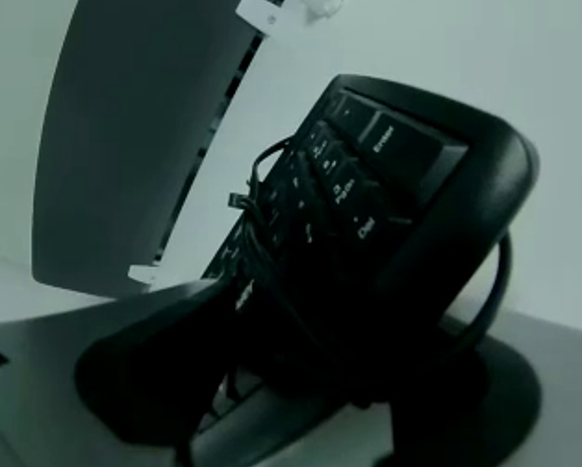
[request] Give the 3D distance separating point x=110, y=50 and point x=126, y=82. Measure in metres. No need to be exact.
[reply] 0.05 metres
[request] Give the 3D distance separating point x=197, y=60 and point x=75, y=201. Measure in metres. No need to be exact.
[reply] 0.31 metres
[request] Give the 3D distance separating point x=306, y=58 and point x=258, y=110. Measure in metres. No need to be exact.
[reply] 0.09 metres
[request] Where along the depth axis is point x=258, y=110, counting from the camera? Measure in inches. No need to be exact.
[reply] 12 inches
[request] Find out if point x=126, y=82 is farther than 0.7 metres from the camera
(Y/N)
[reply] N
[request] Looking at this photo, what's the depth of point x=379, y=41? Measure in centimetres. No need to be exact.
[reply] 15 centimetres
